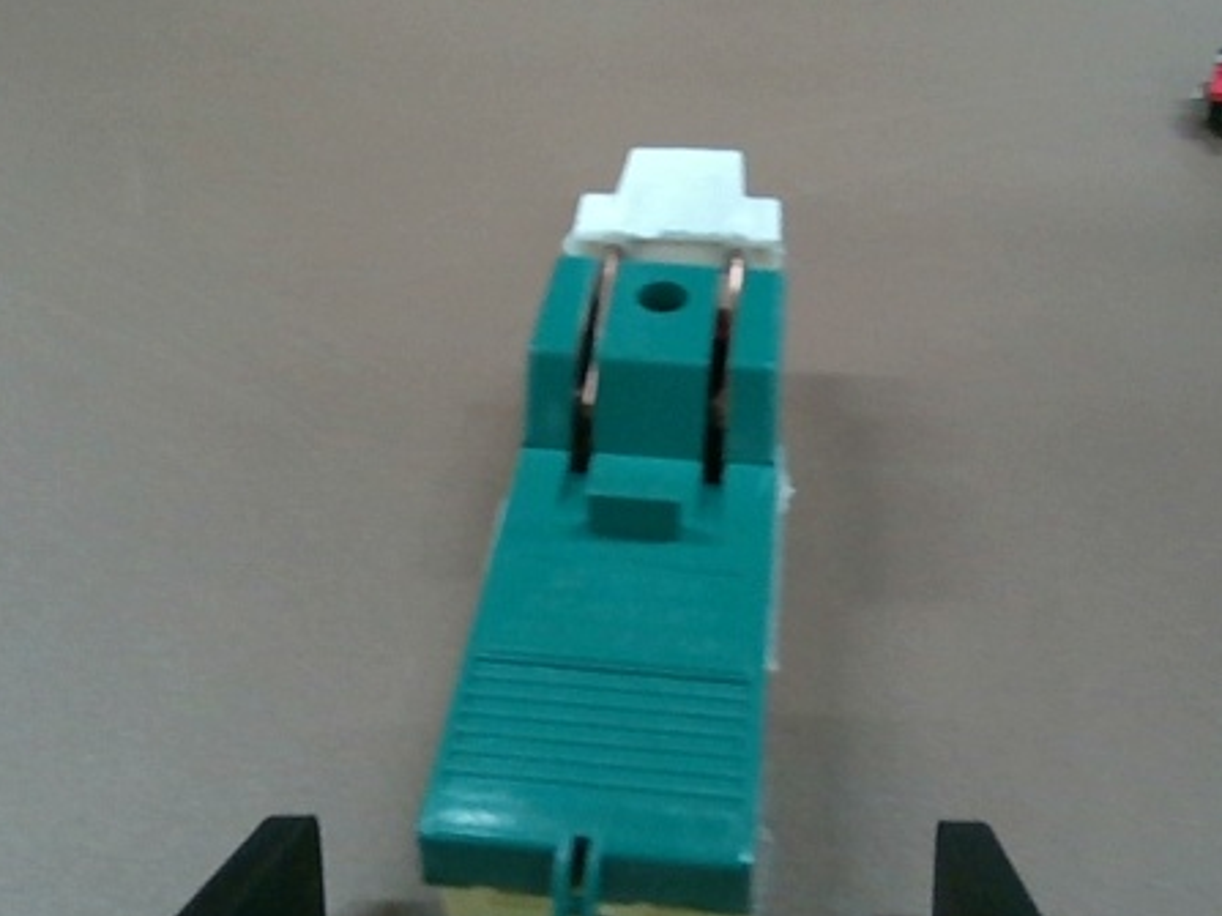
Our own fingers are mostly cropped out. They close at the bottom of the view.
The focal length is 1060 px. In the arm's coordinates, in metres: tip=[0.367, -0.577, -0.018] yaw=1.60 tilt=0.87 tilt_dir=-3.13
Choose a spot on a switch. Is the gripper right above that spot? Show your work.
Switch: pixel (632, 635)
Going straight down, the gripper lands at: (628, 882)
Error right in the image ≈ 0.002 m
Error up in the image ≈ 0.019 m
Image right, in the arm's axes = (cos(yaw), sin(yaw)) = (cos(1.60), sin(1.60)) = (-0.029, 1.000)
Image up, in the arm's axes = (-sin(yaw), cos(yaw)) = (-1.000, -0.029)
Move = error right × image right + error up × image up = 0.002 × (-0.029, 1.000) + 0.019 × (-1.000, -0.029) = (-0.019, 0.001) m
Goal = tip + move = (0.367, -0.577) + (-0.019, 0.001) = (0.348, -0.576) m
Length of the move = √((-0.019)² + 0.001²) = 0.019 m
Lined up (within 0.02 m)? 0.019 < 0.02, so yes
